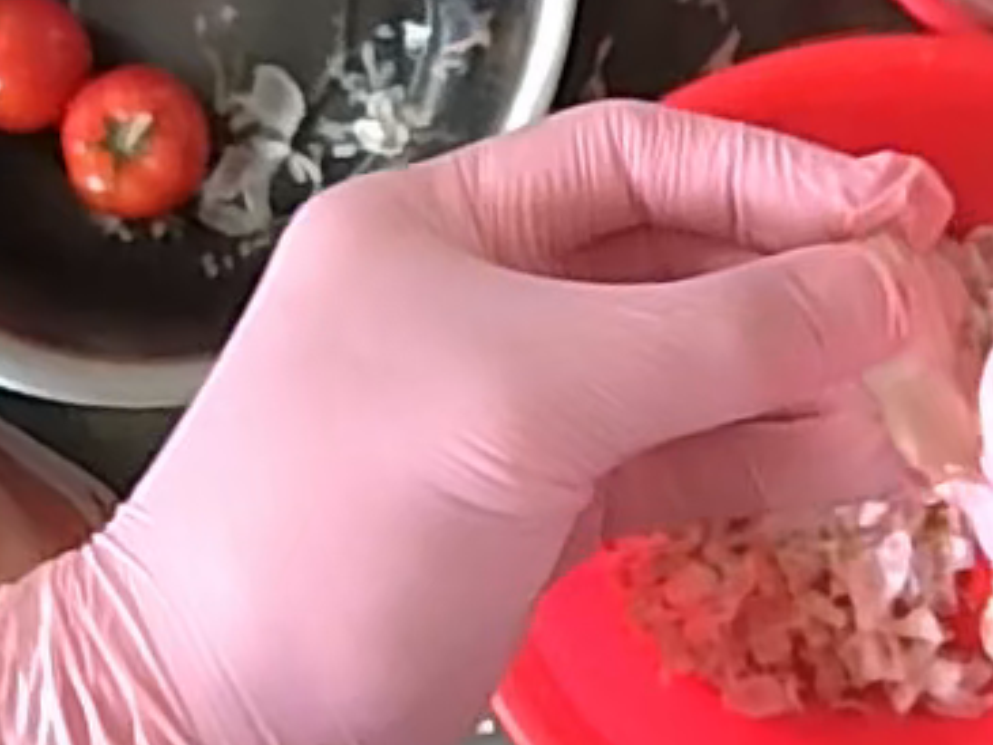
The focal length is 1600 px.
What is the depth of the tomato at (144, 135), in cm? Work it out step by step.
Opposite edges: (134, 66), (134, 224)
Actual size ≈ 7.5 cm
Size in pixels = 224 - 66 = 158 px
Depth = focal length × actual size / size in pixels = 1600 × 7.5 / 158 = 75.9 cm
